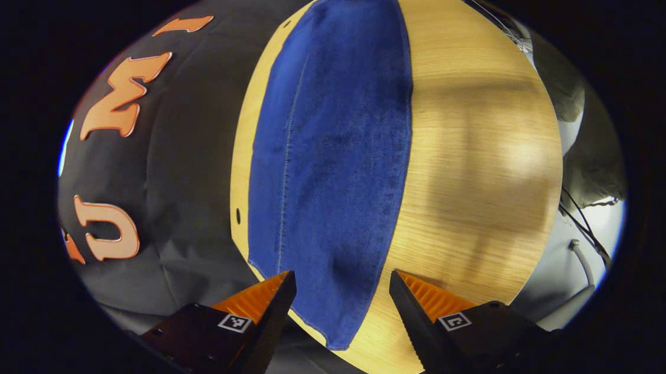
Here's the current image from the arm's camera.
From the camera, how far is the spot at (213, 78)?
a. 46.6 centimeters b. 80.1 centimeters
a. 46.6 centimeters
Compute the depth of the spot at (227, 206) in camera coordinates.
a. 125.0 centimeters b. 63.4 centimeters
b. 63.4 centimeters
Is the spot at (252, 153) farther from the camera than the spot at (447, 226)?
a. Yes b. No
a. Yes
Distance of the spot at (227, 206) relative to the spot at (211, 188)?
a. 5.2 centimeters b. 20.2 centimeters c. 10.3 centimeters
c. 10.3 centimeters
